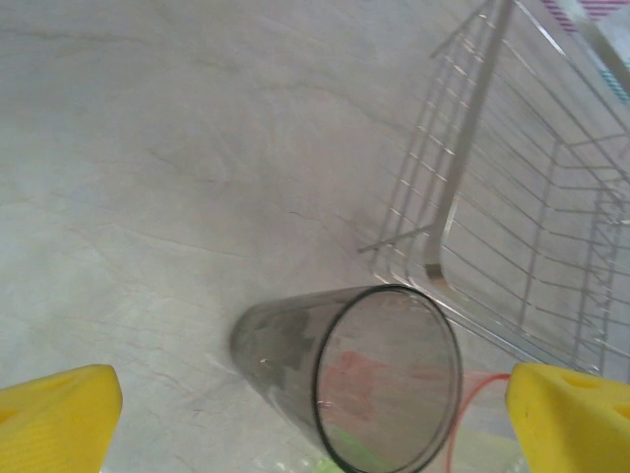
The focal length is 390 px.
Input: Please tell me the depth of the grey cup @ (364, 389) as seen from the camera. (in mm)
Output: 240
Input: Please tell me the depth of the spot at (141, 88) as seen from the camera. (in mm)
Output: 261
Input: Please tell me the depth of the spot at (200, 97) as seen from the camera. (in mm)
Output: 281
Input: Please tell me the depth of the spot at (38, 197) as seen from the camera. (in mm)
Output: 226
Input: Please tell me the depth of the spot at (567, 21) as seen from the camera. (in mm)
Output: 572
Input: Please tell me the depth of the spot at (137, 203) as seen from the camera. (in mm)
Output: 252
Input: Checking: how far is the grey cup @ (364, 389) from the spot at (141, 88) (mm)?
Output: 247
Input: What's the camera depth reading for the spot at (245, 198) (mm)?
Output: 289
